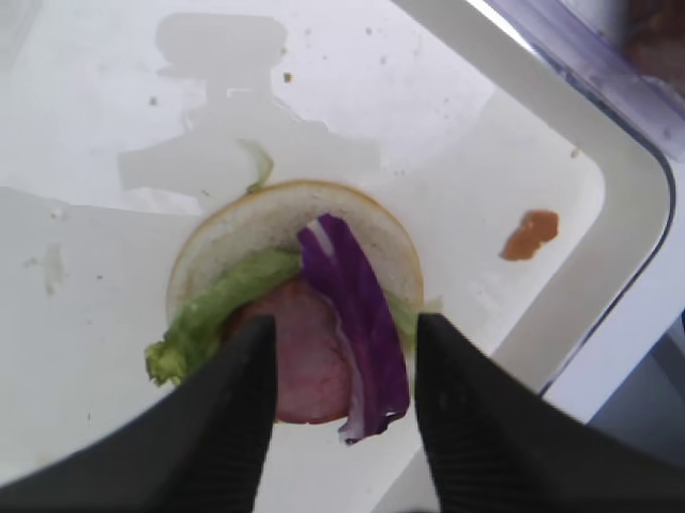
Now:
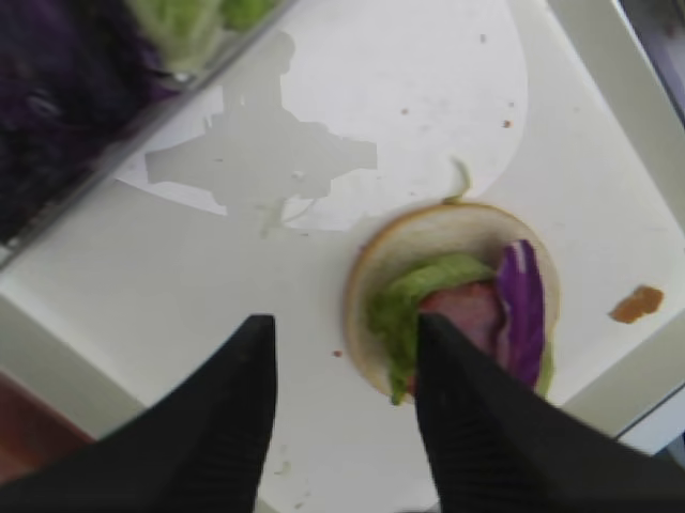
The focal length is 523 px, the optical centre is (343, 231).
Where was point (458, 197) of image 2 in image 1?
[261, 181]
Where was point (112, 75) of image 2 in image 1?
out of view
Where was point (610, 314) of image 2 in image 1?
[502, 255]
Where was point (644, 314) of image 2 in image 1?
[543, 244]
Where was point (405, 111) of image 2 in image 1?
[153, 101]
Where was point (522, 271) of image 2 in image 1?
[330, 254]
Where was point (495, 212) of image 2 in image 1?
[305, 186]
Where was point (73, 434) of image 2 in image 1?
out of view
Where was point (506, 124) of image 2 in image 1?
[287, 77]
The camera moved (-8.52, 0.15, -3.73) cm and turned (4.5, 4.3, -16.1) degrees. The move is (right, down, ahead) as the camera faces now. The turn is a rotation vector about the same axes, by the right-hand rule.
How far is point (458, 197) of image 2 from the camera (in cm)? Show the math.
Match in image 1: (261, 181)
Lens distortion: small
Corrected for the turn = (261, 181) rotated by (-4.5, -4.3, 16.1) degrees = (233, 195)
Parallax in x = 233 - 458 = -225 px
Pixels from centre = 233 - 343 = -110 px
Depth = (focal length * move right - pixels from centre * move ahead) / parallax = (523 * (-8.52) - (-110) * (-3.73)) / (-225) = (-4455.96 - 410.3) / (-225) = -4866.26 / (-225) = 21.6 cm
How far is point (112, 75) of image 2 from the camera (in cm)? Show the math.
Match in image 1: out of view, so can't triangulate
Estimated depth ~ 15.2 cm
